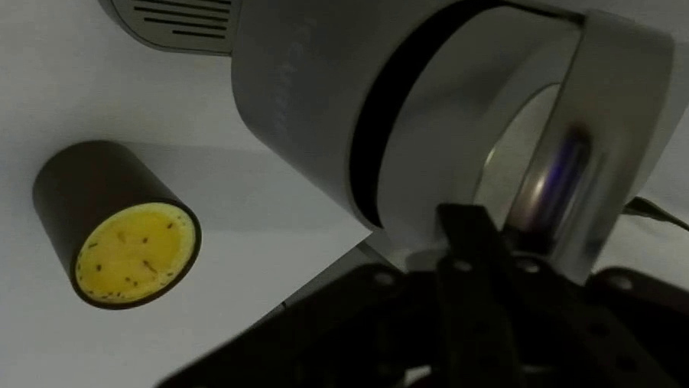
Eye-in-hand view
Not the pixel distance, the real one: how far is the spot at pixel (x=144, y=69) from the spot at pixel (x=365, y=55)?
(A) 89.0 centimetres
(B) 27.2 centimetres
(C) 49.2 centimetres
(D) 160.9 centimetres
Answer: (B) 27.2 centimetres
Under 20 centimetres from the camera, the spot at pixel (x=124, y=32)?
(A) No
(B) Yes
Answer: (A) No
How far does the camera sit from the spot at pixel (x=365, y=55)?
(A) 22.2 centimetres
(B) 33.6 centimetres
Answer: (A) 22.2 centimetres
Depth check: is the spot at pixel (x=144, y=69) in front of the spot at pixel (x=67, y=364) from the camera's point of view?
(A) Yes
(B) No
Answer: (A) Yes
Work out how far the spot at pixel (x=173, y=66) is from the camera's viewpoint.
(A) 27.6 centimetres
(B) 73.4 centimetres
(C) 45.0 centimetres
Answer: (C) 45.0 centimetres
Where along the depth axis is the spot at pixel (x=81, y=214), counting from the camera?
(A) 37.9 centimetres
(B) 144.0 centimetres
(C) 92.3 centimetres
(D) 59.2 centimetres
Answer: (A) 37.9 centimetres
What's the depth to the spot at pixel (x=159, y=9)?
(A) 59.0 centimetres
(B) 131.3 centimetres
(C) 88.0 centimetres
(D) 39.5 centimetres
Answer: (D) 39.5 centimetres
